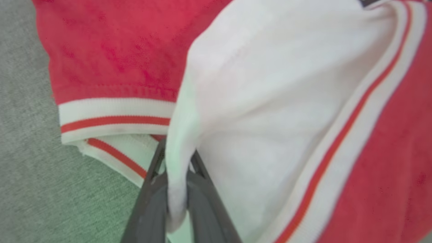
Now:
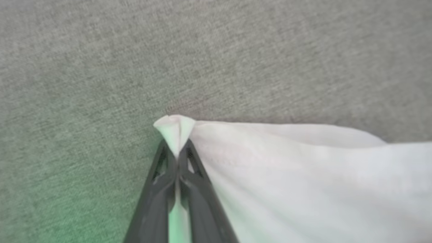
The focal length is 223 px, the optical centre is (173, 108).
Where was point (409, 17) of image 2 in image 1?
out of view
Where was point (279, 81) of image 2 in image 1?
out of view
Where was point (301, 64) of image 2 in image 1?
out of view
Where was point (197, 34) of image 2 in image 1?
out of view
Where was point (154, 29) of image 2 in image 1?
out of view
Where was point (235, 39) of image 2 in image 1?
out of view
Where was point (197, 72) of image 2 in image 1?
out of view
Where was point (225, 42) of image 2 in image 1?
out of view
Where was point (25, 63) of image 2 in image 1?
out of view
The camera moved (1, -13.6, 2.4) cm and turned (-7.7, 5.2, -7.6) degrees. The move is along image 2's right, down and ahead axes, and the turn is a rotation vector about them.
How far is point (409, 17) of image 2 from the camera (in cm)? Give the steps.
Same point in image 1: out of view, so can't triangulate
Estimated depth ≈ 10.9 cm
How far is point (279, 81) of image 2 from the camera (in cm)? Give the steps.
Same point in image 1: out of view, so can't triangulate
Estimated depth ≈ 10.4 cm
